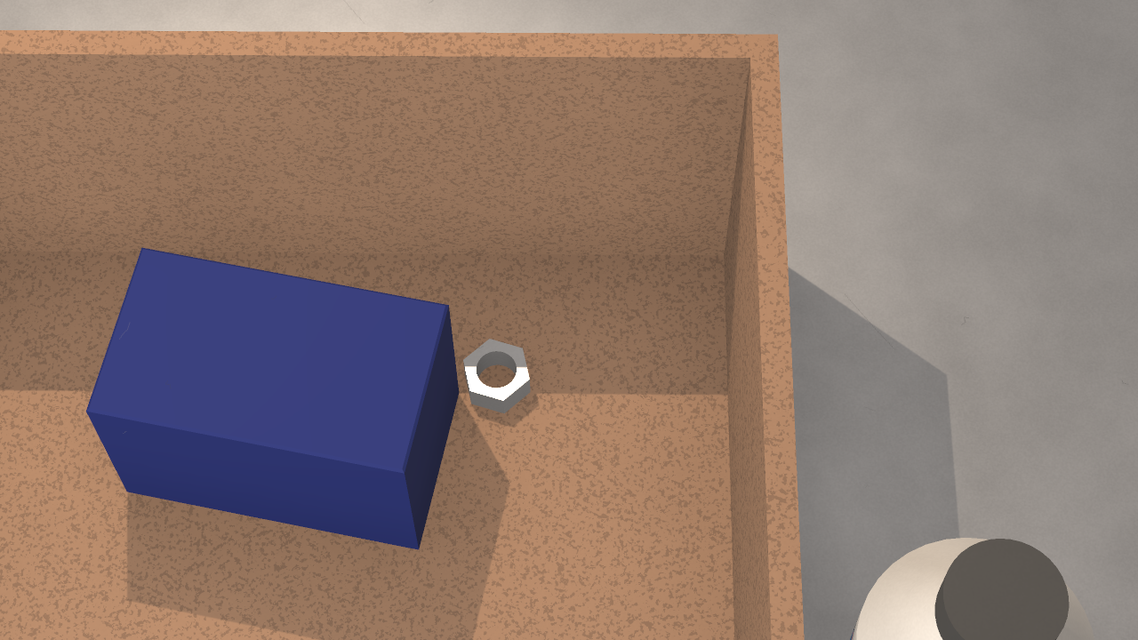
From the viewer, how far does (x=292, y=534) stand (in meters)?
0.653

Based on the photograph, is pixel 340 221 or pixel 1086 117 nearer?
pixel 340 221

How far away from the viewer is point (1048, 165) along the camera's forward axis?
715 millimetres

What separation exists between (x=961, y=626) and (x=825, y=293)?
0.209 meters

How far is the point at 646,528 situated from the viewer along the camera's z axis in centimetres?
65.4

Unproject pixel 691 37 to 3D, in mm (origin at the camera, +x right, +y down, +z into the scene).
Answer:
(34, -80, 595)

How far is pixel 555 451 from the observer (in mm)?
666

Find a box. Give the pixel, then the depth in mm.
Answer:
[277,396], 605 mm

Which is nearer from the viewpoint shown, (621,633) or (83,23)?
(621,633)

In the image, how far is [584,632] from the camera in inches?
25.16

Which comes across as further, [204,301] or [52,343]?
[52,343]

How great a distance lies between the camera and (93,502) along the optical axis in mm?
658

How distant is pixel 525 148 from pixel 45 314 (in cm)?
17.3

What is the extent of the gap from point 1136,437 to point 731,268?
0.140m

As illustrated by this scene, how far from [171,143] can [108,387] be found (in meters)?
0.079

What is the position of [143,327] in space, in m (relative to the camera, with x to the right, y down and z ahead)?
(-0.124, 0.002, 0.615)

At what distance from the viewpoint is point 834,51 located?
73.6cm

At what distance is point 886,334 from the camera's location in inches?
27.05
